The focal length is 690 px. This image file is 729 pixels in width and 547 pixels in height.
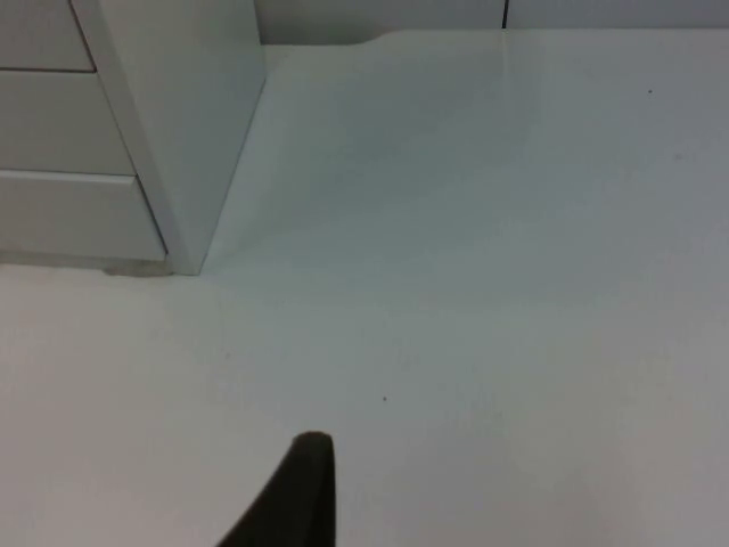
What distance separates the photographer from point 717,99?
2.062ft

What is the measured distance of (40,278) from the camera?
1.726 feet

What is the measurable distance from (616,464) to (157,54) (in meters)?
0.369

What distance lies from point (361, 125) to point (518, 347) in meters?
0.272

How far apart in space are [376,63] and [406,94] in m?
0.061

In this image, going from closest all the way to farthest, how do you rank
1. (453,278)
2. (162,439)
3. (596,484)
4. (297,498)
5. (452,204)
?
(297,498)
(596,484)
(162,439)
(453,278)
(452,204)

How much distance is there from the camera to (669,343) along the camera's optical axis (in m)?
0.460

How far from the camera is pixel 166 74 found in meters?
0.444

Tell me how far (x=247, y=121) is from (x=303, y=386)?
28.5cm

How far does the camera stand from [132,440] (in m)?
0.433

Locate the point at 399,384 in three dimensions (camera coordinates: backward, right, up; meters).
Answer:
(-0.450, 0.023, -0.059)

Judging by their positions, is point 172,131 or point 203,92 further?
point 203,92

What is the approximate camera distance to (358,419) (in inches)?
17.10

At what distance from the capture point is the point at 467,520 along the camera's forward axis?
390mm

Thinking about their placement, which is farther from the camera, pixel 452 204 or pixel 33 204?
pixel 452 204

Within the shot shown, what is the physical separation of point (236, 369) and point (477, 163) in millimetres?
273

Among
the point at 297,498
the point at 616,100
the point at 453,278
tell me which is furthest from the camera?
the point at 616,100

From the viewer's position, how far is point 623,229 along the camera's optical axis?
1.739 feet

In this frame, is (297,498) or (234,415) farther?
(234,415)

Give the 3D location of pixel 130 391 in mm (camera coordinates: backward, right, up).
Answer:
(-457, -152, -64)

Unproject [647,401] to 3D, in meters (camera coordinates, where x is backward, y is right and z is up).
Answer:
(-0.433, 0.176, -0.067)

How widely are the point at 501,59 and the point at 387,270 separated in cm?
30.1

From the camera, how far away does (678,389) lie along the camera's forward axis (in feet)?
1.436
